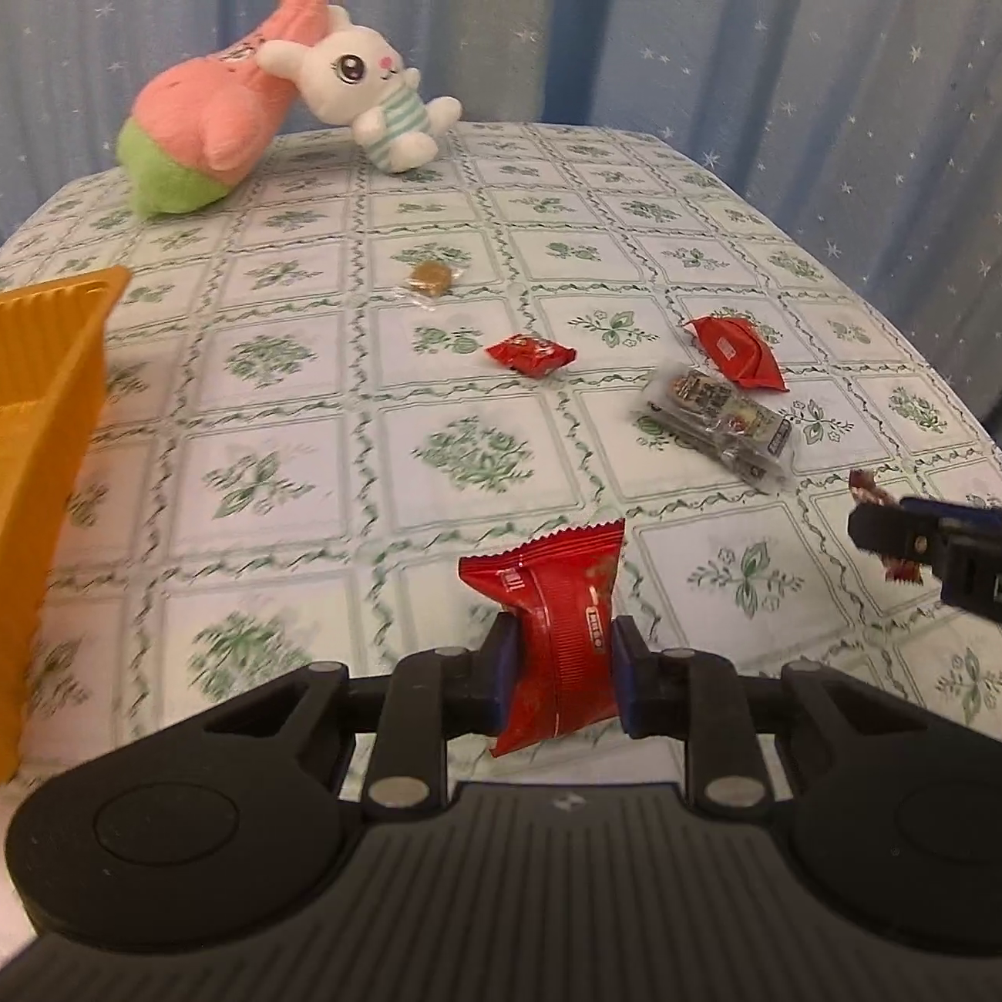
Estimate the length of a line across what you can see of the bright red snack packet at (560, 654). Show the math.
Actual size ≈ 5.5 cm
Opposite edges: (539, 538), (575, 731)
Size in pixels = √((575 − 539)² + (731 − 538)²) = 196 px
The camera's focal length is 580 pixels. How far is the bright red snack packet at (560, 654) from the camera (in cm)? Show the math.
Distance = focal length × actual size / size in pixels = 580 × 5.5 / 196 = 16.3 cm
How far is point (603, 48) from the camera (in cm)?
62.1
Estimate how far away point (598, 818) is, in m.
0.057
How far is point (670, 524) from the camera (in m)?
0.254
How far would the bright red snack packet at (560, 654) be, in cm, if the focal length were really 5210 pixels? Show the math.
Distance = focal length × actual size / size in pixels = 5210 × 5.5 / 196 = 146.2 cm
